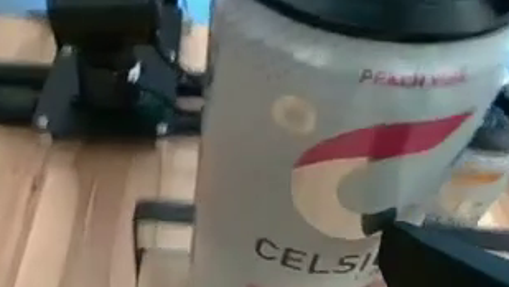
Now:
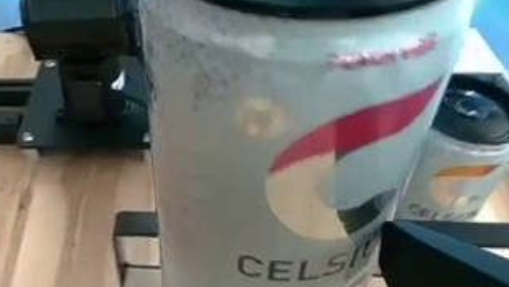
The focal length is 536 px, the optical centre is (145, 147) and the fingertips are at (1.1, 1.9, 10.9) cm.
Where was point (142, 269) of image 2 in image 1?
[157, 250]
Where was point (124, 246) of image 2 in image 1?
[140, 230]
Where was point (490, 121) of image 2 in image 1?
[498, 129]
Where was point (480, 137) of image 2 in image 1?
[487, 144]
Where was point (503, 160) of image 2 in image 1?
[508, 169]
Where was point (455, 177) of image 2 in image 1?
[461, 183]
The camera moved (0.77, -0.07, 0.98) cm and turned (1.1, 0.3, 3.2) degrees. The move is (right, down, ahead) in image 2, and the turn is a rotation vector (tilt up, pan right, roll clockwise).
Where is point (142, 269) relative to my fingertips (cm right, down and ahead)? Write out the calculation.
In image 1: (157, 250)
Lens distortion: small
With the camera's turn undone = (157, 250) rotated by (-1.1, -0.3, -3.2) degrees = (160, 260)
Shift in x = 160 - 142 = 18 px
Pixels from centre = 160 - 145 = 15 px
Depth = (focal length × move right - pixels from centre × move ahead) / shift = (536 × 0.77 - 15 × 0.98) / 18 = (412.72 - 14.7) / 18 = 398.02 / 18 = 22.1 cm
Right of the camera = (x - centre x) × depth / focal length = (142 - 145) × 22.1 / 536 = -0.1 cm
Down from the camera = (y - centre y) × depth / focal length = (269 - 147) × 22.1 / 536 = 5.0 cm
From the fingertips = (right, down, depth) - fingertips = (-0.1, 5.0, 22.1) - (1.1, 1.9, 10.9) = (-1.2, 3.1, 11.2) cm
Between the fingers? no
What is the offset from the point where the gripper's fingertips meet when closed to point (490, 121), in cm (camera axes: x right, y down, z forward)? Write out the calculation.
In image 1: (498, 129)
Lens distortion: small
With the camera's turn undone = (498, 129) rotated by (-1.1, -0.3, -3.2) degrees = (492, 120)
Shift in x = 492 - 490 = 2 px, too small to triangulate
Depth ≈ 26.6 cm
Right of the camera ≈ 17.3 cm
Down from the camera ≈ -1.3 cm
From the fingertips = (right, down, depth) - fingertips = (17.3, -1.3, 26.6) - (1.1, 1.9, 10.9) = (16.2, -3.2, 15.7) cm
Between the fingers? no
